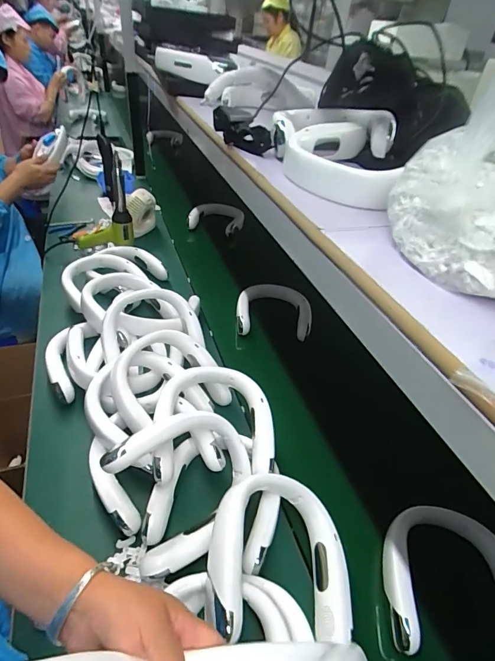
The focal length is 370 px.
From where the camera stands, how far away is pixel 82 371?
0.697 m

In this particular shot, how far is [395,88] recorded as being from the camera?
0.641 m

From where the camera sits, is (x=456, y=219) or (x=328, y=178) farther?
(x=328, y=178)

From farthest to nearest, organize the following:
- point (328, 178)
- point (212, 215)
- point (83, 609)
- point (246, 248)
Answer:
point (212, 215), point (246, 248), point (328, 178), point (83, 609)

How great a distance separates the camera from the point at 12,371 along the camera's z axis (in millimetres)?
1122

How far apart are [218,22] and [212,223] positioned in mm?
635

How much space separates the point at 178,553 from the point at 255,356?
0.544m

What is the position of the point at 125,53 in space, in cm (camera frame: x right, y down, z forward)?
(-48.7, -110.5, 148.6)

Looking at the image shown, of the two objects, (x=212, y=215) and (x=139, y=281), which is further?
(x=212, y=215)

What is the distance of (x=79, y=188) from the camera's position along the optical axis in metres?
1.585

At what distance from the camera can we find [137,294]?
785 millimetres

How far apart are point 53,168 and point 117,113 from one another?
4.483 ft

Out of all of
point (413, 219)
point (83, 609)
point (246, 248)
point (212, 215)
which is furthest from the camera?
point (212, 215)

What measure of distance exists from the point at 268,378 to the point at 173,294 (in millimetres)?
336

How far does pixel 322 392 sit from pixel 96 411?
498 mm

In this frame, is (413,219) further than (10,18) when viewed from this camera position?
No

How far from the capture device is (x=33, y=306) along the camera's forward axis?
4.361 ft

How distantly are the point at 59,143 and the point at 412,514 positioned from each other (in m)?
1.508

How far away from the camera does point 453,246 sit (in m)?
0.310

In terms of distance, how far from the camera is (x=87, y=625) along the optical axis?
0.289 meters

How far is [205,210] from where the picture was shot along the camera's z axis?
1.460 m

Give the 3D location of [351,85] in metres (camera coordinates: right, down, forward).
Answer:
(0.199, -0.469, 0.713)

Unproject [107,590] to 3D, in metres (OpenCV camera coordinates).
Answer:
(-0.112, 0.209, 0.299)
